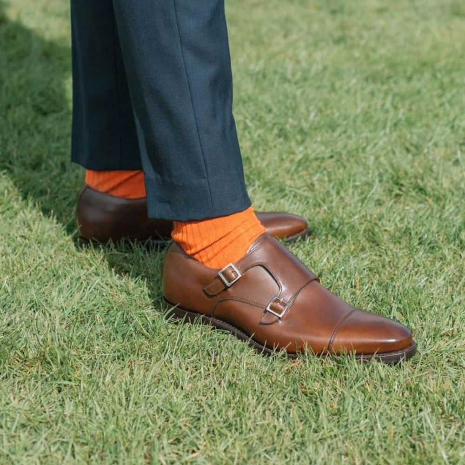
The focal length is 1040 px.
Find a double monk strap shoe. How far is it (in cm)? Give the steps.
Location: (278, 306)
Edges: (164, 271), (415, 349)
Size in the image = √((415 − 164)² + (349 − 271)²) = 263 px
Actual size ≈ 28.7 cm
Depth = focal length × actual size ÷ size in the image = 1040 × 28.7 ÷ 263 = 113.5 cm
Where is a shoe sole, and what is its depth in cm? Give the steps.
Location: (268, 351)
Edges: (167, 315), (411, 356)
Size in the image = √((411 − 167)² + (356 − 315)²) = 247 px
Actual size ≈ 27.4 cm
Depth = focal length × actual size ÷ size in the image = 1040 × 27.4 ÷ 247 = 115.4 cm
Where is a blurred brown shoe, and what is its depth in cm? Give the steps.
Location: (142, 229)
Edges: (76, 215), (308, 229)
Size in the image = √((308 − 76)² + (229 − 215)²) = 232 px
Actual size ≈ 29.9 cm
Depth = focal length × actual size ÷ size in the image = 1040 × 29.9 ÷ 232 = 134.0 cm
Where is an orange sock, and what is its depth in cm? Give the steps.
Location: (218, 237)
Edges: (179, 244), (264, 229)
Size in the image = √((264 − 179)² + (244 − 229)²) = 86 px
Actual size ≈ 9.5 cm
Depth = focal length × actual size ÷ size in the image = 1040 × 9.5 ÷ 86 = 114.9 cm
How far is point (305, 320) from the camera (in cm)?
112.1
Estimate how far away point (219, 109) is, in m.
1.100
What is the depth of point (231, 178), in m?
1.112
